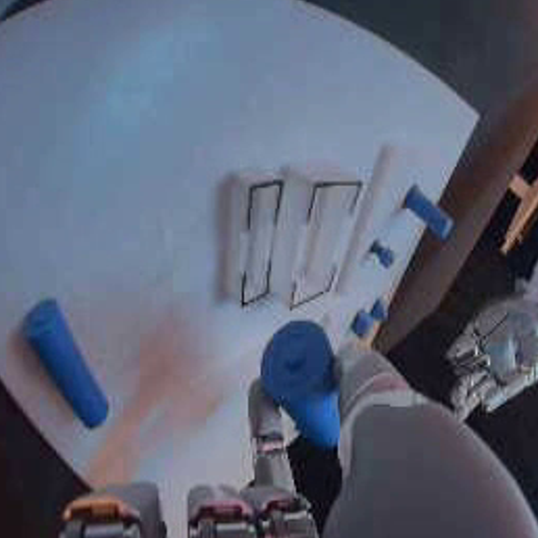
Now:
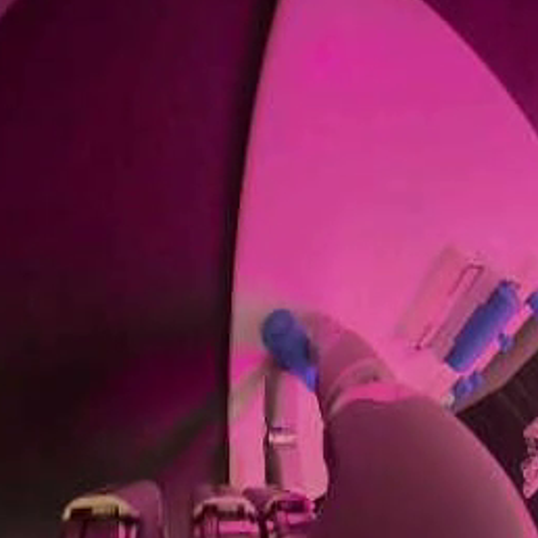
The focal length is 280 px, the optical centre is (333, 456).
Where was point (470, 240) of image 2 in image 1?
[260, 160]
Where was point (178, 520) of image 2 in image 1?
out of view
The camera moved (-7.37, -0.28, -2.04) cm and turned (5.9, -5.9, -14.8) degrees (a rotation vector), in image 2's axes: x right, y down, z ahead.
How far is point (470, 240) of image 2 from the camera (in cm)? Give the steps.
Same point in image 1: (260, 160)
Lens distortion: too large to triangulate
Estimated depth ≈ 13.2 cm
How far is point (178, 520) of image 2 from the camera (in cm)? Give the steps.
Same point in image 1: out of view, so can't triangulate
Estimated depth ≈ 20.9 cm
